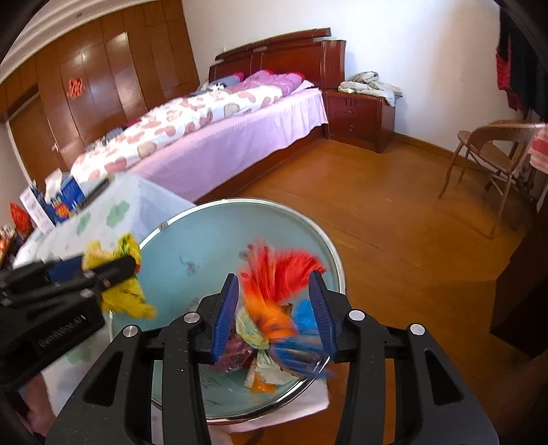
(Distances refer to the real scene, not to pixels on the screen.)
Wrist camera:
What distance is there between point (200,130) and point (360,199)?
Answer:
Just about 98 cm.
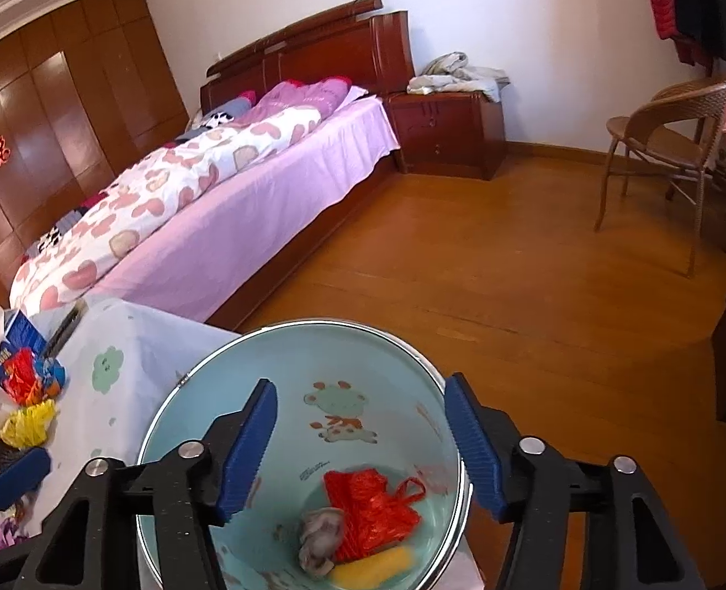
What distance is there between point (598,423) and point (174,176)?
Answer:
Just about 149 cm.
